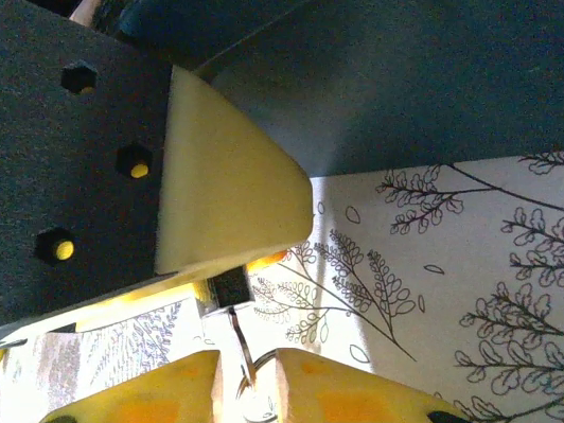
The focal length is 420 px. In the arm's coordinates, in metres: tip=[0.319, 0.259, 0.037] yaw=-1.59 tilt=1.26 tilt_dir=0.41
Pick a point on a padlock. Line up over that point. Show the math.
Padlock: pixel (228, 292)
Where the gripper would land: (249, 369)
Error right in the image ≈ 0.011 m (measured in the arm's xy plane; from this camera angle, the point appears left of the landing spot)
Error up in the image ≈ 0.011 m
Image right, in the arm's axes = (cos(yaw), sin(yaw)) = (cos(-1.59), sin(-1.59)) = (-0.019, -1.000)
Image up, in the arm's axes = (-sin(yaw), cos(yaw)) = (1.000, -0.019)
Move = error right × image right + error up × image up = 0.011 × (-0.019, -1.000) + 0.011 × (1.000, -0.019) = (0.011, -0.011) m
Goal = tip + move = (0.319, 0.259) + (0.011, -0.011) = (0.330, 0.248) m
Distance to move = √(0.011² + (-0.011)²) = 0.016 m
Lined up before the move (within 0.02 m)? 0.016 < 0.02, so yes
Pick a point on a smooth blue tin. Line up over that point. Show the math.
Smooth blue tin: pixel (410, 64)
Where the gripper would land: (249, 369)
Error right in the image ≈ 0.059 m
Error up in the image ≈ 0.033 m
Image right, in the arm's axes = (cos(yaw), sin(yaw)) = (cos(-1.59), sin(-1.59)) = (-0.019, -1.000)
Image up, in the arm's axes = (-sin(yaw), cos(yaw)) = (1.000, -0.019)
Move = error right × image right + error up × image up = 0.059 × (-0.019, -1.000) + 0.033 × (1.000, -0.019) = (0.032, -0.060) m
Goal = tip + move = (0.319, 0.259) + (0.032, -0.060) = (0.351, 0.199) m
Distance to move = √(0.032² + (-0.060)²) = 0.068 m
Lined up before the move (within 0.02 m)? 0.068 ≥ 0.02, so no
